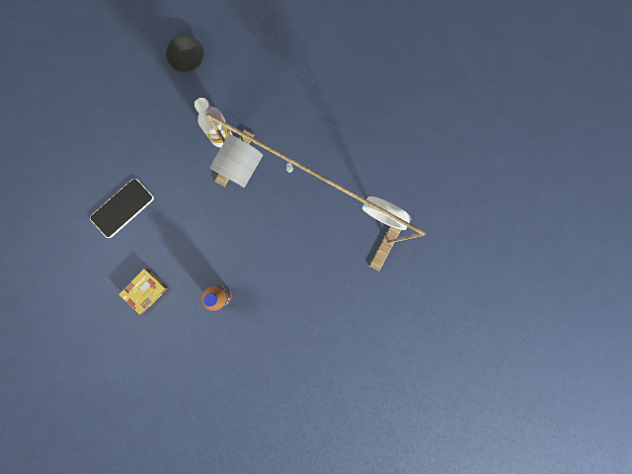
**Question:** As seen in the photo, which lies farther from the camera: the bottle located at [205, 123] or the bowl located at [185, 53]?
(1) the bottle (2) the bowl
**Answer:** 2

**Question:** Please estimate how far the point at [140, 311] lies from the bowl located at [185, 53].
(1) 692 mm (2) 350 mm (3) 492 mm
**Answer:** 1

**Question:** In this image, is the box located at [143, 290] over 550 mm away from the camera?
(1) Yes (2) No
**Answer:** 1

